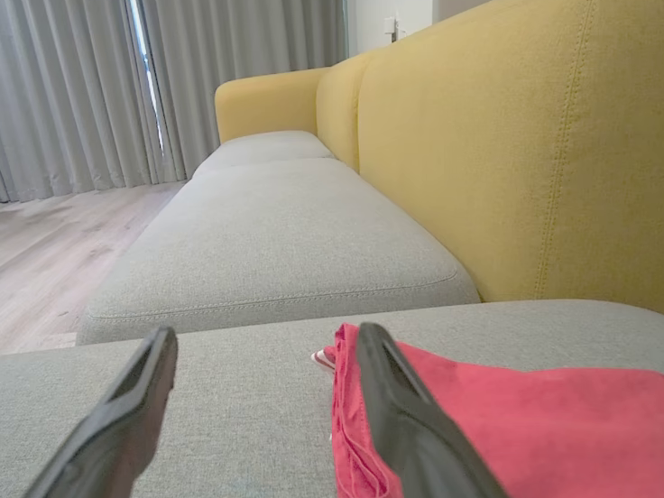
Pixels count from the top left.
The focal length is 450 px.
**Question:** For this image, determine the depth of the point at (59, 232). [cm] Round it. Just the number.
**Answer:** 230

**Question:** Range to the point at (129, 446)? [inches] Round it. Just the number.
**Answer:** 3

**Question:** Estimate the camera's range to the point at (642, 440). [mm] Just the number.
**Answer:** 225

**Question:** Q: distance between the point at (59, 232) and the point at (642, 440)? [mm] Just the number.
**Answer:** 2668

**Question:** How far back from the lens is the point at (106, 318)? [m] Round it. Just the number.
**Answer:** 0.55

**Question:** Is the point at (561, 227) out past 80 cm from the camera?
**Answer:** No

